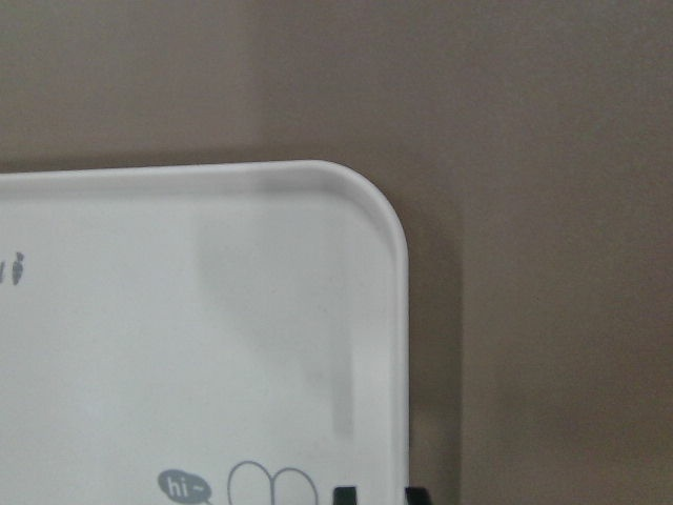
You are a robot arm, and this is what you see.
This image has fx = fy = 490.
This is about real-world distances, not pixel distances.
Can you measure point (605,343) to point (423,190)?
Estimated: 7.8 cm.

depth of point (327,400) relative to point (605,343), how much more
Close to 3.8 cm.

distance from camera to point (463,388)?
It's about 17.7 cm away.

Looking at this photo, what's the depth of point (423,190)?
The depth is 17.4 cm.

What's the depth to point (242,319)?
20.6 cm.

